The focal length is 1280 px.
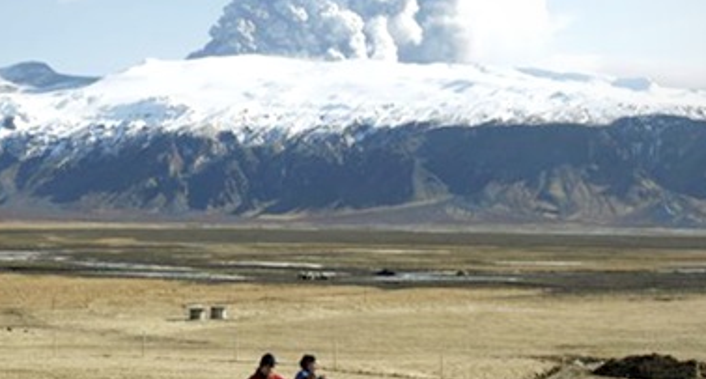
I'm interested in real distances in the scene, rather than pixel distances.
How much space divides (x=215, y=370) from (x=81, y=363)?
4.42m

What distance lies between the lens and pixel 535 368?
140ft

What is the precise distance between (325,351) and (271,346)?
312 cm

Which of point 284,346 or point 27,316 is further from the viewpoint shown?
point 27,316

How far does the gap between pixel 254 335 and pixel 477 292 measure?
92.4 ft

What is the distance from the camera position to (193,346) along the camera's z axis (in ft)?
161

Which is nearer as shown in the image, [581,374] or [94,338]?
[581,374]

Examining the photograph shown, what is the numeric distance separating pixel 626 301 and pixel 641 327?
15326 mm

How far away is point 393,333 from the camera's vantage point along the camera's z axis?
5546 cm

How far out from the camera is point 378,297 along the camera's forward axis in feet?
246

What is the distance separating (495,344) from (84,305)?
24.9 m

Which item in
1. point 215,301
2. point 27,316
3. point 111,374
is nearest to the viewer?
point 111,374

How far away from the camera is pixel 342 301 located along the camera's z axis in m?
72.2

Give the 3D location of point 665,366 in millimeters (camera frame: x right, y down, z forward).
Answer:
(9777, 5557, 40754)

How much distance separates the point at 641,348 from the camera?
167 feet

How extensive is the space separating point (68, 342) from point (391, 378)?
15963 mm

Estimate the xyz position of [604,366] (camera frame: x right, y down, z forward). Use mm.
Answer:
(8138, 5761, 42129)

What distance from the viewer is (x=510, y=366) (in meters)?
43.1

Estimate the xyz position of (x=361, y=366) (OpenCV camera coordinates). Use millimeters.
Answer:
(268, 5834, 42158)

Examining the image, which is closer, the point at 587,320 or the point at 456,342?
the point at 456,342

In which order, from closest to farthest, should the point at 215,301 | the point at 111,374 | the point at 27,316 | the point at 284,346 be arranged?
the point at 111,374 < the point at 284,346 < the point at 27,316 < the point at 215,301

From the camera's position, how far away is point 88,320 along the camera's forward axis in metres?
58.7

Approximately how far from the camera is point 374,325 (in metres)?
58.7
